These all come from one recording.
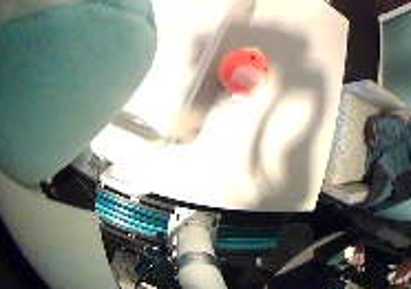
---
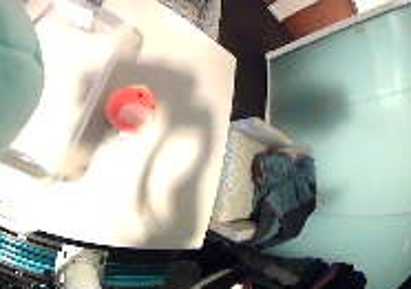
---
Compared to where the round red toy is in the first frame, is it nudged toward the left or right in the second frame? left
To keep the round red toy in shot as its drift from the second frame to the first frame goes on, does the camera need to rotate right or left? right
